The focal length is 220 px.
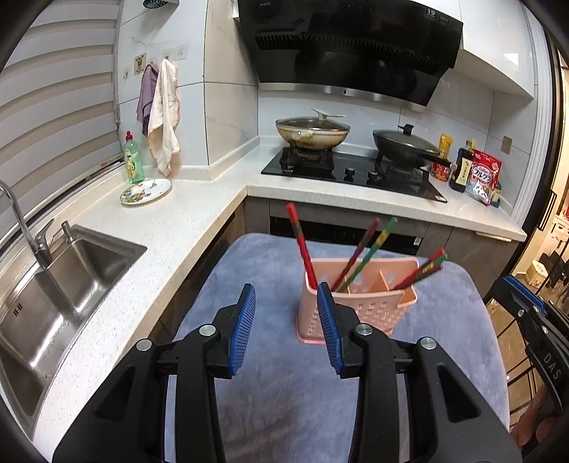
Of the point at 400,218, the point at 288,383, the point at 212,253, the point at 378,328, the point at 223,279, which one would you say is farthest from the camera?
the point at 400,218

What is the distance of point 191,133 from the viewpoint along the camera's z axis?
656 millimetres

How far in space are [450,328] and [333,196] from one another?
1.691 ft

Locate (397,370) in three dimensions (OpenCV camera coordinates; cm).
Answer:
(4.3, 5.3, 6.3)

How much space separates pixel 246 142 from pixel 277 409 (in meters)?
1.07

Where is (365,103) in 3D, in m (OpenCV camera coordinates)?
(0.425, -0.681, 0.973)

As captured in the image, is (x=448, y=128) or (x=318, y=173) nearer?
(x=318, y=173)

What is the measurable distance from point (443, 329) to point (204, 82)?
93.4 cm

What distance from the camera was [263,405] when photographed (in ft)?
0.81

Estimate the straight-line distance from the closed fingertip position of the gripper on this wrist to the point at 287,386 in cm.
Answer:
24.8

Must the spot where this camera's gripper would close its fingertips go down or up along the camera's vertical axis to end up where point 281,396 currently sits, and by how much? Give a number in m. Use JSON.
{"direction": "down", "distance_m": 0.211}

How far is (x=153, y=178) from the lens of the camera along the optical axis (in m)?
0.76

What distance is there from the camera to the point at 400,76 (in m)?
0.73

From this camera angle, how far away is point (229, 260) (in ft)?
1.64

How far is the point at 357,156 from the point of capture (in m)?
1.08

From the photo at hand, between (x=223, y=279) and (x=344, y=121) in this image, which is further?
(x=344, y=121)

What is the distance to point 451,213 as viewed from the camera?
0.64 meters

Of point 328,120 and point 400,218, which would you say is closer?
point 400,218

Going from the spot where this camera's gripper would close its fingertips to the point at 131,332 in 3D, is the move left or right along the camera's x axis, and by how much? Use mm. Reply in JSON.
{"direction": "left", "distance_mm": 248}

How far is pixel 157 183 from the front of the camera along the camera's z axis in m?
0.70

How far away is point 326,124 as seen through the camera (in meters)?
0.79

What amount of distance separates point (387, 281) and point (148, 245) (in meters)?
0.51

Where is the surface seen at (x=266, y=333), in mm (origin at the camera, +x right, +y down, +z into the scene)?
(-33, 178, 353)

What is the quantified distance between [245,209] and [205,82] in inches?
18.72

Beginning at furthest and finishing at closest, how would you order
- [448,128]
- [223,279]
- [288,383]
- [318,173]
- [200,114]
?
[448,128], [318,173], [200,114], [223,279], [288,383]

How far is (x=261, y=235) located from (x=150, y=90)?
2.107ft

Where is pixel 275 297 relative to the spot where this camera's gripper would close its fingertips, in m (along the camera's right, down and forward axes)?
(-0.019, 0.097, 0.289)
